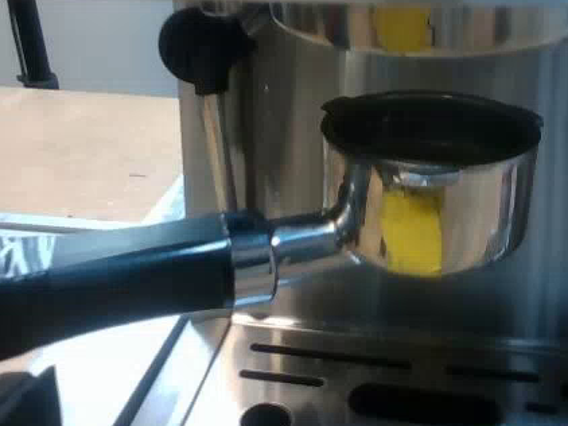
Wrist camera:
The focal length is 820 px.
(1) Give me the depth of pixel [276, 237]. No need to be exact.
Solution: It's 23 cm away.
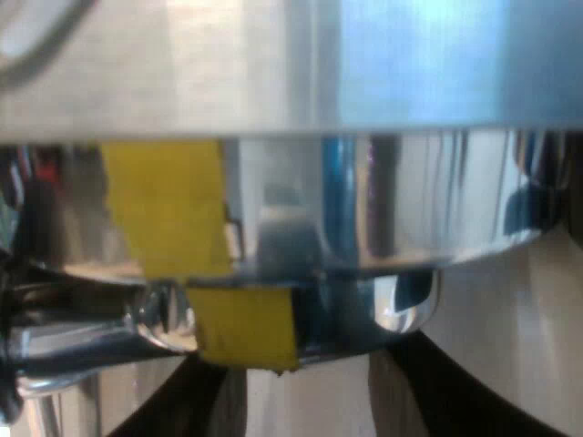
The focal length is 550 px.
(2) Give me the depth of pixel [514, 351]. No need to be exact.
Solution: It's 17 cm away.
